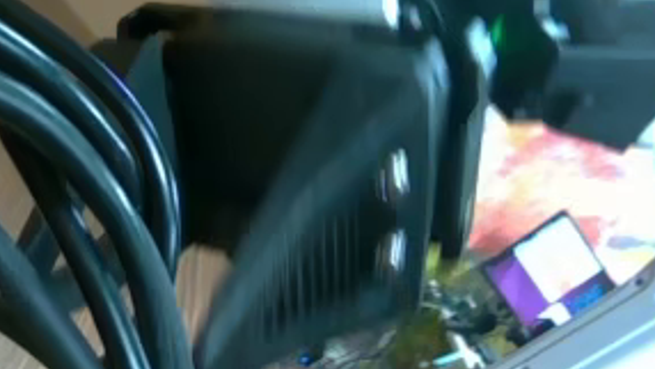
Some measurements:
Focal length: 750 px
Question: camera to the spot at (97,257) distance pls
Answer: It's about 82 millimetres away.

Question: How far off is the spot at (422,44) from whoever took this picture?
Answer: The depth is 168 millimetres.

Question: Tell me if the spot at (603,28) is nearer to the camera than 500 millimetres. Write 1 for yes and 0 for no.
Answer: 1

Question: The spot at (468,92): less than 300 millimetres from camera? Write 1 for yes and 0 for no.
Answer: 1

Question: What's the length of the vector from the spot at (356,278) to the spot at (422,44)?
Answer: Estimated: 52 millimetres.

